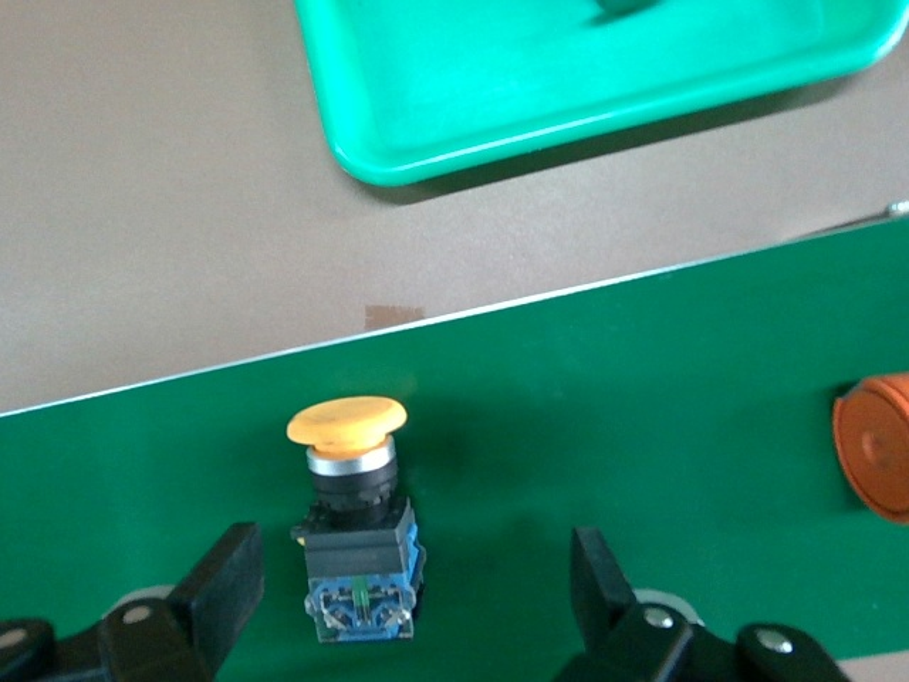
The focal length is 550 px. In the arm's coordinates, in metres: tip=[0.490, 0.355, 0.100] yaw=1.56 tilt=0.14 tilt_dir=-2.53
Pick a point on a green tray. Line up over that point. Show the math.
Green tray: pixel (433, 85)
Going straight down, the gripper lands at: (436, 505)
Gap right in the picture ≈ -0.005 m
Gap up in the picture ≈ 0.183 m
Picture right, in the arm's axes = (cos(yaw), sin(yaw)) = (cos(1.56), sin(1.56)) = (0.011, 1.000)
Picture up, in the arm's axes = (-sin(yaw), cos(yaw)) = (-1.000, 0.011)
Move = gap right × picture right + gap up × picture up = -0.005 × (0.011, 1.000) + 0.183 × (-1.000, 0.011) = (-0.183, -0.003) m
New position = tip + move = (0.490, 0.355) + (-0.183, -0.003) = (0.307, 0.352) m
Length of the move = √((-0.183)² + (-0.003)²) = 0.183 m
Already lined up (within 0.02 m)? 0.183 ≥ 0.02, so no
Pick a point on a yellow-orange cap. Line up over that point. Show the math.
Yellow-orange cap: pixel (872, 412)
Going straight down, the gripper lands at: (436, 505)
Gap right in the picture ≈ 0.143 m
Gap up in the picture ≈ 0.035 m
Picture right, in the arm's axes = (cos(yaw), sin(yaw)) = (cos(1.56), sin(1.56)) = (0.011, 1.000)
Picture up, in the arm's axes = (-sin(yaw), cos(yaw)) = (-1.000, 0.011)
Move = gap right × picture right + gap up × picture up = 0.143 × (0.011, 1.000) + 0.035 × (-1.000, 0.011) = (-0.033, 0.143) m
New position = tip + move = (0.490, 0.355) + (-0.033, 0.143) = (0.457, 0.498) m
Length of the move = √((-0.033)² + 0.143²) = 0.147 m
Already lined up (within 0.02 m)? 0.147 ≥ 0.02, so no
